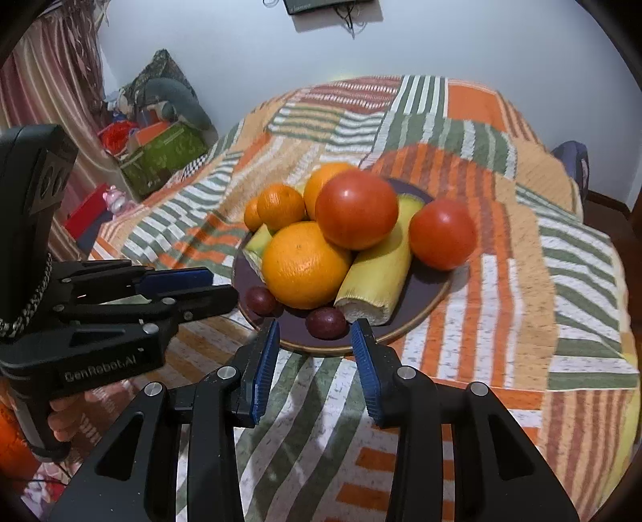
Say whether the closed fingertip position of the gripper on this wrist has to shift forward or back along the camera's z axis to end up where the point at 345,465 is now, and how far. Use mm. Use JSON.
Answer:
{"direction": "back", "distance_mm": 26}

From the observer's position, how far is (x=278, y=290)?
0.534 feet

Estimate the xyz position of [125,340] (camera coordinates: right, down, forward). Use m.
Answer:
(-0.069, 0.027, 0.069)

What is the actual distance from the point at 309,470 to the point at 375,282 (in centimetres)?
11.6

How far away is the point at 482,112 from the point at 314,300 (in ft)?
1.483

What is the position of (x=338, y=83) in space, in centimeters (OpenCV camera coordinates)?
(5.3, -39.6, 43.2)

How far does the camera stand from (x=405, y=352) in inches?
5.31

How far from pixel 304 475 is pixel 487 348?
0.132 meters

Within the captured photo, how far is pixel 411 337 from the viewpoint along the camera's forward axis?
13.9 cm

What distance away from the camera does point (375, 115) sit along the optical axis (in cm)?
36.3

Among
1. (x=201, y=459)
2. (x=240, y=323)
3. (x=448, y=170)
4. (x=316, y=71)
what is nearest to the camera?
(x=201, y=459)

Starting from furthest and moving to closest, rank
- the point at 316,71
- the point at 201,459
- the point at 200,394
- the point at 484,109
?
the point at 316,71 → the point at 484,109 → the point at 200,394 → the point at 201,459

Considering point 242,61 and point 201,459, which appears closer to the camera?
point 201,459

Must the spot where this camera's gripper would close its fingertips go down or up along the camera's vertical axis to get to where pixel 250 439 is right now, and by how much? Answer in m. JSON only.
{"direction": "down", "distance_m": 0.071}

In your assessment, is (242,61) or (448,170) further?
(242,61)

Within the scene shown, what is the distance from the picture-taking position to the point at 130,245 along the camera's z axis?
301 mm

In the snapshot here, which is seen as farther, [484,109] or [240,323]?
[484,109]

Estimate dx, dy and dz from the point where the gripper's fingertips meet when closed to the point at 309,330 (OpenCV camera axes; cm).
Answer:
(-0.4, 0.6, 3.1)

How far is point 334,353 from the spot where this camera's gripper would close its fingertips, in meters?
0.031

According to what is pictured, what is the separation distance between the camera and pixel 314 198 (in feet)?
0.599

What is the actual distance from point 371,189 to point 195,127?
1.589m

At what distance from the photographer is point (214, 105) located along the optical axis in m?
1.200

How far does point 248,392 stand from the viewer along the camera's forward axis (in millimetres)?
68

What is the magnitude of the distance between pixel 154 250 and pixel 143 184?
140.1 cm

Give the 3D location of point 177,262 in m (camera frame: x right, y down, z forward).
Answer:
(-0.161, -0.004, 0.261)

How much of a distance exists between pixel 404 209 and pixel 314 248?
7.6cm

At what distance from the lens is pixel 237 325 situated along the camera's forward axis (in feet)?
0.624
